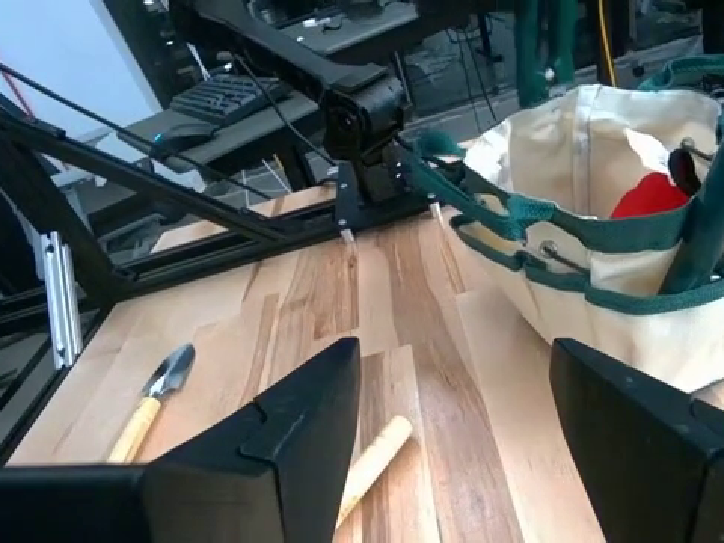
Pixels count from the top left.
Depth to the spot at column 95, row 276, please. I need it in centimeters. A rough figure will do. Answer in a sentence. The distance from the camera to the spot at column 95, row 276 is 62 cm.
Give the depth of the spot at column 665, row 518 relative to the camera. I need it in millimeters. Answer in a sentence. The range from the camera to the spot at column 665, row 518 is 63 mm.
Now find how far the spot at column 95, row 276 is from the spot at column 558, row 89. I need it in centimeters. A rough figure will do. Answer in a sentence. The Euclidean distance from the spot at column 558, row 89 to the spot at column 95, row 276 measures 56 cm.
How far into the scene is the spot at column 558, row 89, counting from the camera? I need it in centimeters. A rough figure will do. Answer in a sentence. From the viewpoint of this photo, the spot at column 558, row 89 is 33 cm away.
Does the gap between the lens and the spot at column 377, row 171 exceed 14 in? Yes
